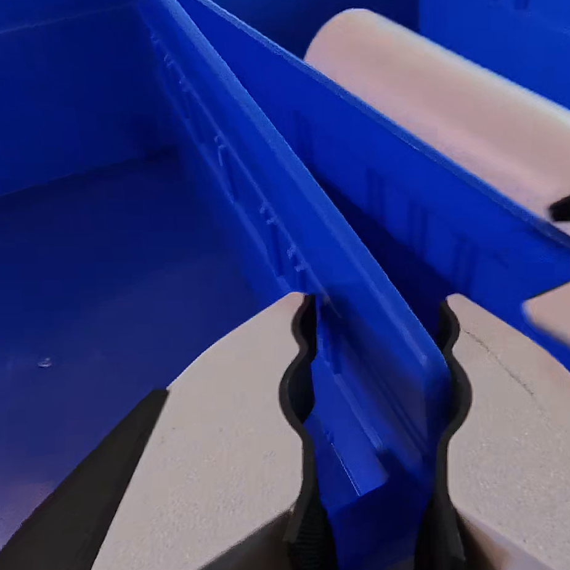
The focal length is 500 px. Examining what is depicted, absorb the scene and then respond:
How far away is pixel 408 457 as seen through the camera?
12.2cm

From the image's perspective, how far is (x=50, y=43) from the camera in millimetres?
295

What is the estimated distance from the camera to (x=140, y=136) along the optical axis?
336 mm

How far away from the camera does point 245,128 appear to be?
0.557ft

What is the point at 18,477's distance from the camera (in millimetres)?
207

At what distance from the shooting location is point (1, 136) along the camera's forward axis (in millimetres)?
313

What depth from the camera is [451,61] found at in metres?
0.23

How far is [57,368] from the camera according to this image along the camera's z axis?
0.24 meters

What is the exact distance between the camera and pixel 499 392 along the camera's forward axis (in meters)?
0.08
